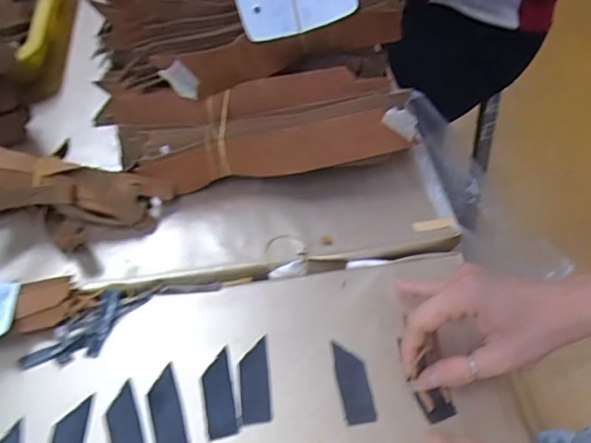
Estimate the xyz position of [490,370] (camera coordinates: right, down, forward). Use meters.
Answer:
(0.127, 0.097, 0.303)

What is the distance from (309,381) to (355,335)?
5.0cm

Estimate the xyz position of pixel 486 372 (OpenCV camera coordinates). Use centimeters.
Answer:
(12.5, 9.9, 30.4)

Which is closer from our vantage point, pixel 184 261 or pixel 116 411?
pixel 116 411

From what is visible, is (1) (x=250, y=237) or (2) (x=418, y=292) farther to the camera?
(1) (x=250, y=237)

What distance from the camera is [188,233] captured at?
1.458 feet

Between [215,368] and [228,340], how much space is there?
2.4cm

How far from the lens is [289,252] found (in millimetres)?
428

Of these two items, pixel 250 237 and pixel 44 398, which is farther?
pixel 250 237

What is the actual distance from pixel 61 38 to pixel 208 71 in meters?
0.306

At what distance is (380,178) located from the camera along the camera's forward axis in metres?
0.474

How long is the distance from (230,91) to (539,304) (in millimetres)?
315

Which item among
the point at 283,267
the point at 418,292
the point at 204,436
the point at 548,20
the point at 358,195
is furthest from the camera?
the point at 548,20

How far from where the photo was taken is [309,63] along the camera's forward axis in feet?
1.666

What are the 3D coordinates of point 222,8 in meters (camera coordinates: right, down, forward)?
(-0.063, -0.188, 0.480)

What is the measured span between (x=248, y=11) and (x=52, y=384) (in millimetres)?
354

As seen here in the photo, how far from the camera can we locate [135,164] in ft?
1.474

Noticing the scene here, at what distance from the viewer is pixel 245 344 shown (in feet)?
1.228

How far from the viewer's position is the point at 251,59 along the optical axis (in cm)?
47.8

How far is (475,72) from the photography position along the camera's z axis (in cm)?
81.5

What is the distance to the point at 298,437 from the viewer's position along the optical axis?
0.326 metres

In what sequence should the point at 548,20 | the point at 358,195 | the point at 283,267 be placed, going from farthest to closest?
the point at 548,20
the point at 358,195
the point at 283,267

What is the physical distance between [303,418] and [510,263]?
2.002 feet
